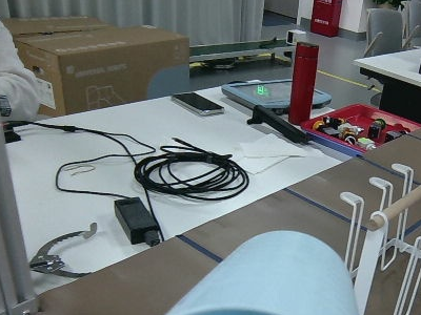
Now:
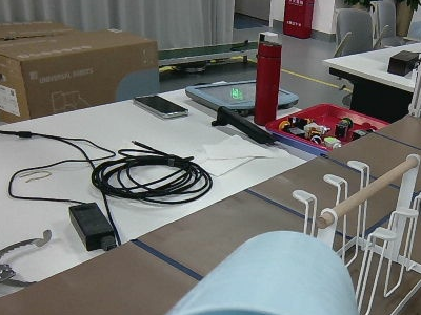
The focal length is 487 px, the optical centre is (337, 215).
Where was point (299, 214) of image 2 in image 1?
[337, 215]
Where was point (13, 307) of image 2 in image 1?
[67, 297]
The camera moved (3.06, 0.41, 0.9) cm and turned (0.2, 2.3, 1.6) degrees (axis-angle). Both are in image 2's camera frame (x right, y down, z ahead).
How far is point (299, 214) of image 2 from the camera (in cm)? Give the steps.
Match in image 1: (337, 215)
Lens distortion: small
With the camera's turn undone = (337, 215) rotated by (-0.2, -2.3, -1.6) degrees = (317, 217)
Disparity in x = 317 - 299 = 18 px
Pixels from centre = 317 - 337 = -20 px
Depth = (focal length * move right - pixels from centre * move ahead) / disparity = (487 * 3.06 - (-20) * 0.9) / 18 = (1490.22 - (-18)) / 18 = 1508.22 / 18 = 83.8 cm
